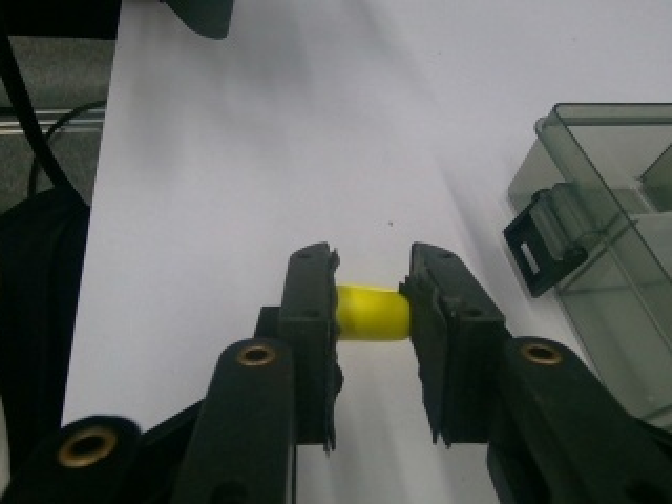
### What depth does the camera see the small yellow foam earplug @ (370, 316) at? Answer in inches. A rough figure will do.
3 inches.

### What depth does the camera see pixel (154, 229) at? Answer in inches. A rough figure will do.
6 inches.

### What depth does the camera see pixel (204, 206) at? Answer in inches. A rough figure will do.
7 inches.

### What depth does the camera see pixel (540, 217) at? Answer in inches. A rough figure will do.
6 inches.

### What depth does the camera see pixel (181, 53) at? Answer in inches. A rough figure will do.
9 inches.

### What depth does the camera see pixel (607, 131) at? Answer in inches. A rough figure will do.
6 inches.

